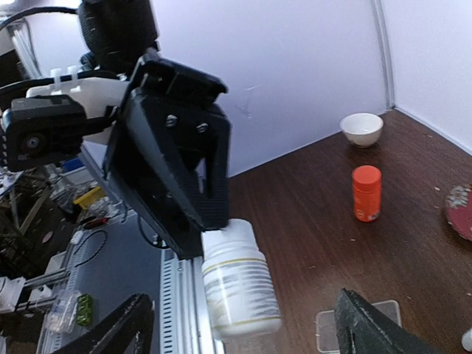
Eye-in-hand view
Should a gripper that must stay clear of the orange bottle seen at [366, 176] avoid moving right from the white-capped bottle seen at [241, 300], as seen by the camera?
Yes

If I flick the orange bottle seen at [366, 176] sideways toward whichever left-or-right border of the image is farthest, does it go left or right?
Left

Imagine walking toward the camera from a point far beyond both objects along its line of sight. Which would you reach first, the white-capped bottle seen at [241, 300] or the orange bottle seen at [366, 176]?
The orange bottle

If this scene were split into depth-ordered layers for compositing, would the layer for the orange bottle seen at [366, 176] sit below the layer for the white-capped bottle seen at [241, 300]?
Yes

